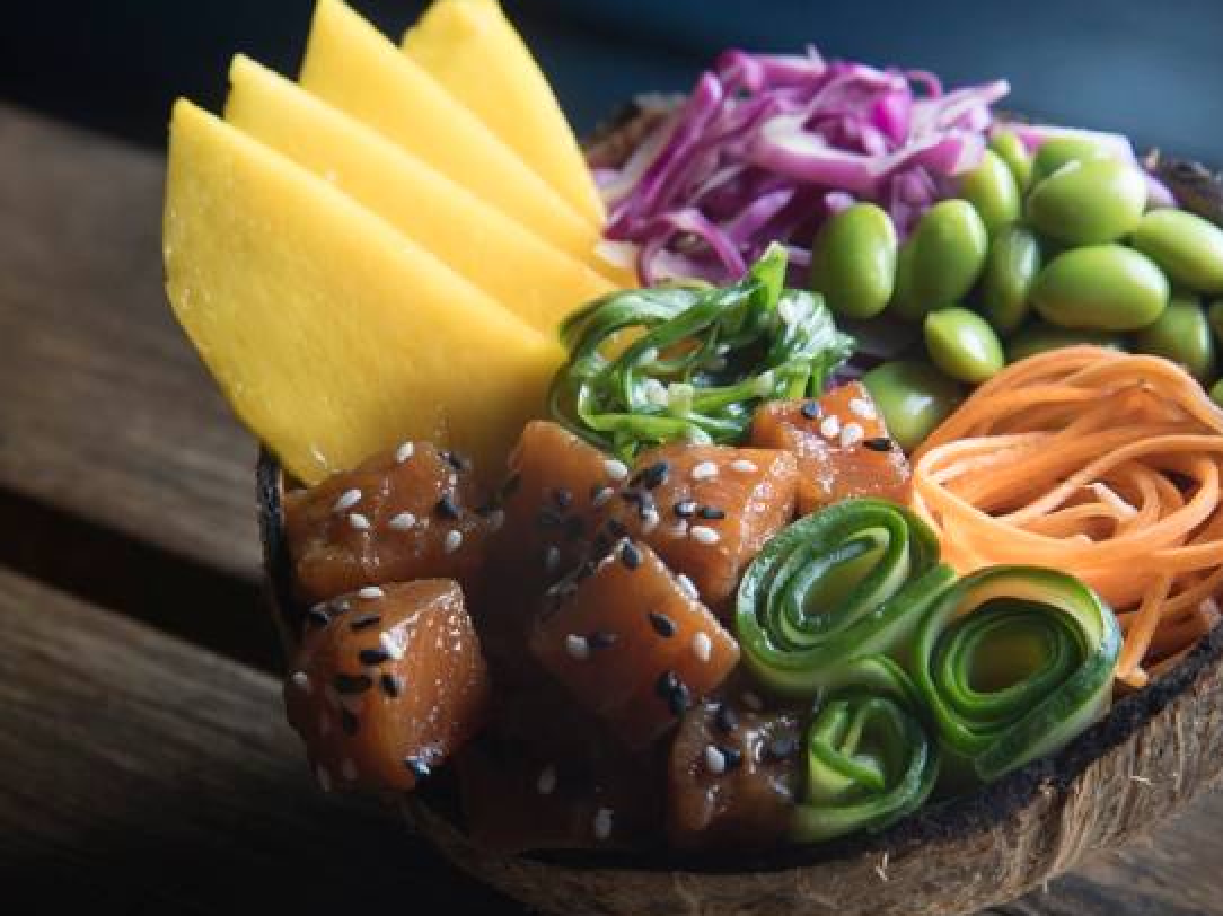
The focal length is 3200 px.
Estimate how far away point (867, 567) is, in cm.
35.5
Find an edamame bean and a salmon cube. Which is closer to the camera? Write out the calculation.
Edamame bean: at (1100, 289), depth ≈ 39.4 cm
Salmon cube: at (386, 684), depth ≈ 34.2 cm
Depths: 34.2 < 39.4
Closer: salmon cube
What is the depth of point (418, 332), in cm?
39.0
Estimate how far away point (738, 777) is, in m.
0.340
